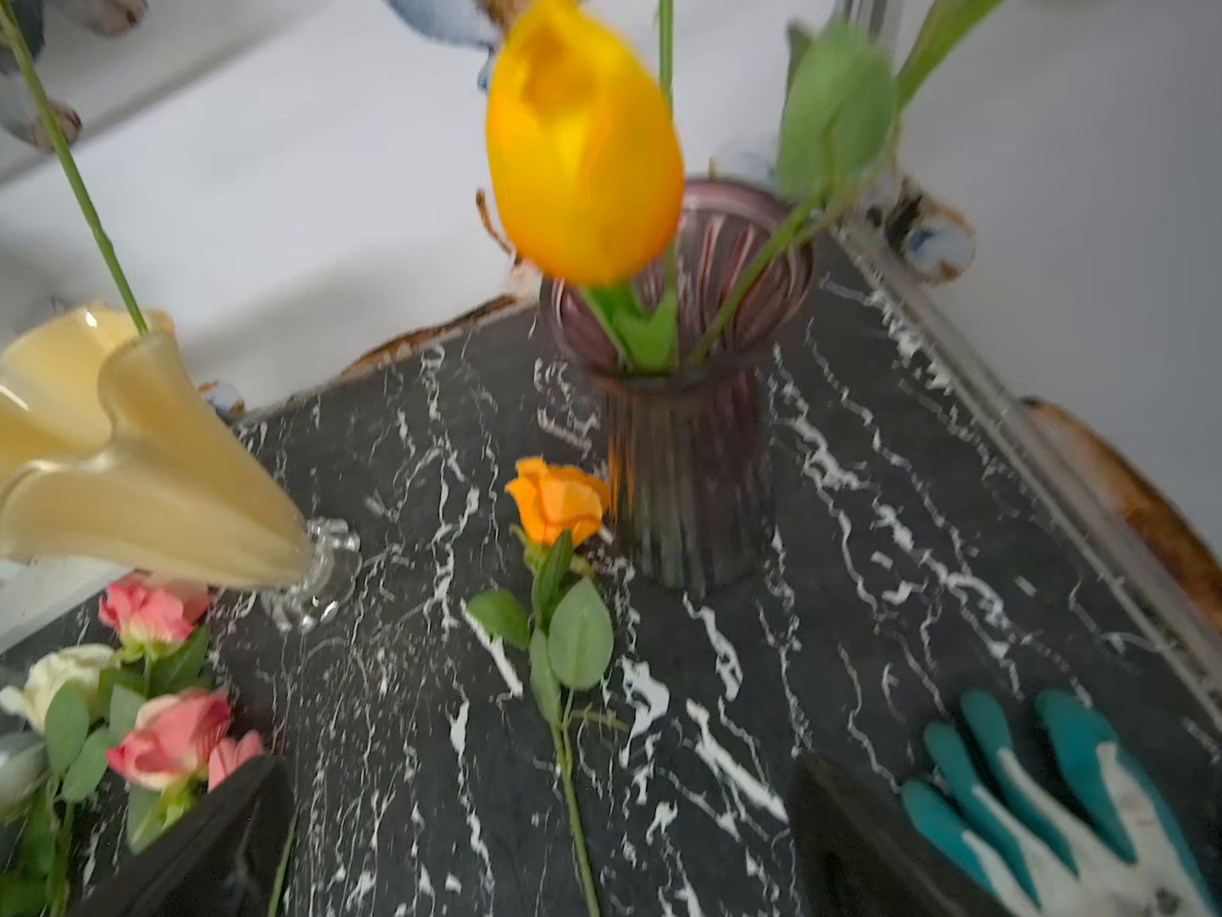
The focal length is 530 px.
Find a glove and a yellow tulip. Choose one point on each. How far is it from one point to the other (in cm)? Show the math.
Glove: pixel (1076, 832), depth ≈ 22.9 cm
Yellow tulip: pixel (580, 155), depth ≈ 7.1 cm
Gap across the image ≈ 29.2 cm
Depth gap = 22.9 - 7.1 = 15.8 cm
Total distance = sqrt(gap across the image^2 + depth gap^2) = sqrt(29.2^2 + 15.8^2) = 33.2 cm
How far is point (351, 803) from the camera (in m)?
0.356
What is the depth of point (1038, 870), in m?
0.225
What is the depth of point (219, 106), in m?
0.393
